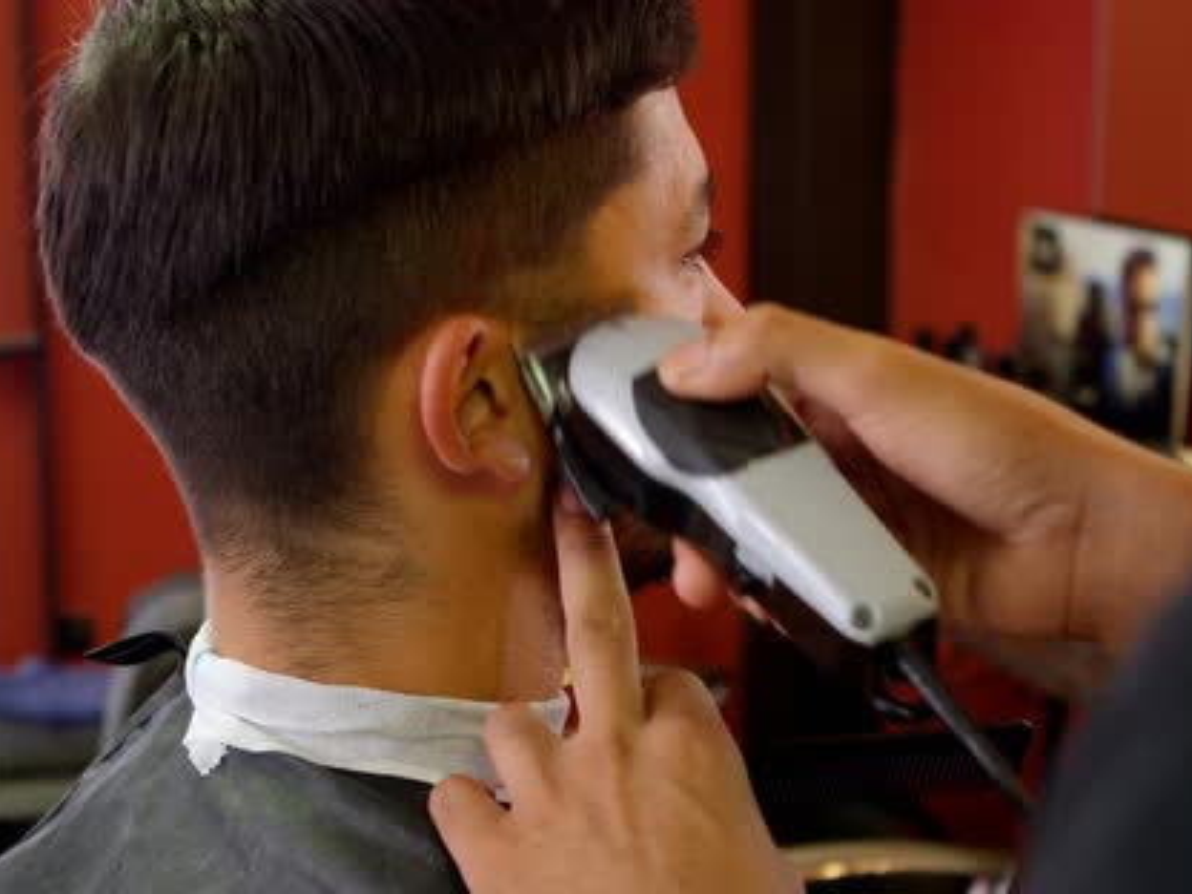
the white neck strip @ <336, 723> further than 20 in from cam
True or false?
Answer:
true
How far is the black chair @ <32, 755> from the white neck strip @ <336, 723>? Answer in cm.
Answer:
roughly 150.1 cm
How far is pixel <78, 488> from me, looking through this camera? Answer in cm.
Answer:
roughly 314.2 cm
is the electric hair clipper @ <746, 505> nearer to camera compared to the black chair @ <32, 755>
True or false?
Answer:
true
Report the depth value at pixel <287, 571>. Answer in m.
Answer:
roughly 1.246 m
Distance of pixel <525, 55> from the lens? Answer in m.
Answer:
roughly 1.187 m
